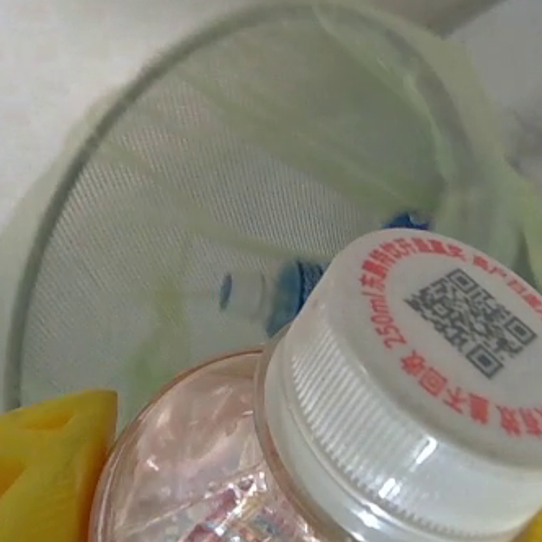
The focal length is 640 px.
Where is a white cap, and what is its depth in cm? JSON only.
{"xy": [431, 395], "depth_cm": 5.4}
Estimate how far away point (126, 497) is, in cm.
6.7
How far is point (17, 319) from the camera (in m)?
0.343
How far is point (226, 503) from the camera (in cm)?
6.0
